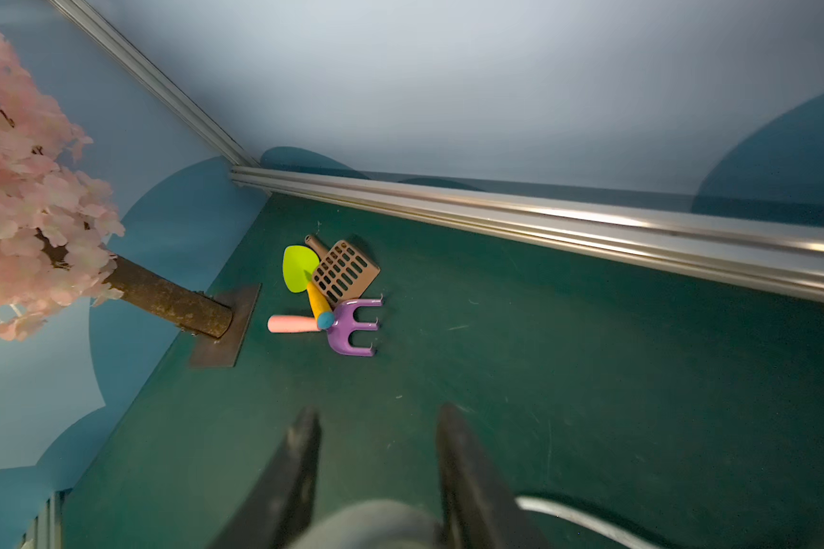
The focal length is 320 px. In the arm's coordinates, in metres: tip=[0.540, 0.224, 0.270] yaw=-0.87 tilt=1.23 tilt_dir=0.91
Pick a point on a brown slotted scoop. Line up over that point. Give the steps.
Brown slotted scoop: pixel (344, 273)
Going straight down, the gripper lands at: (534, 501)
Gap right in the picture ≈ -0.189 m
Gap up in the picture ≈ 0.267 m
Picture right, in the arm's axes = (cos(yaw), sin(yaw)) = (cos(-0.87), sin(-0.87)) = (0.645, -0.764)
Picture up, in the arm's axes = (-sin(yaw), cos(yaw)) = (0.764, 0.645)
Move = gap right × picture right + gap up × picture up = -0.189 × (0.645, -0.764) + 0.267 × (0.764, 0.645) = (0.082, 0.317) m
New position = tip + move = (0.540, 0.224) + (0.082, 0.317) = (0.622, 0.541) m
Distance to move = √(0.082² + 0.317²) = 0.327 m
Lined up before moving (within 0.02 m)? 0.327 ≥ 0.02, so no
